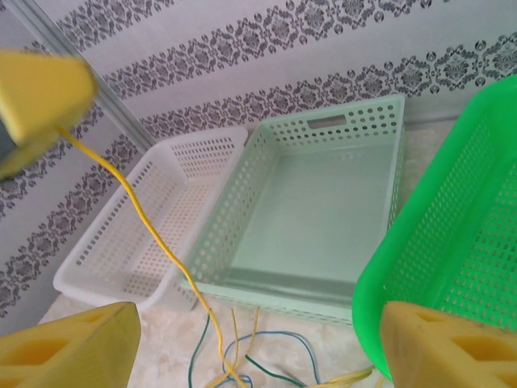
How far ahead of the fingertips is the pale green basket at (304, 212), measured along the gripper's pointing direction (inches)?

14.8 in

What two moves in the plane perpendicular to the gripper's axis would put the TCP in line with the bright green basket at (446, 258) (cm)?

20.8 cm to the right, 14.0 cm down

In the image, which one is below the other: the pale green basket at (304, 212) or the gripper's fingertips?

The gripper's fingertips

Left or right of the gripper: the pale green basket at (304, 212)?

Right

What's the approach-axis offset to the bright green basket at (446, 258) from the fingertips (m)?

0.215 m

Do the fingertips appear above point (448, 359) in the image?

Yes

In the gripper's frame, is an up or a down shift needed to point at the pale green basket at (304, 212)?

Down

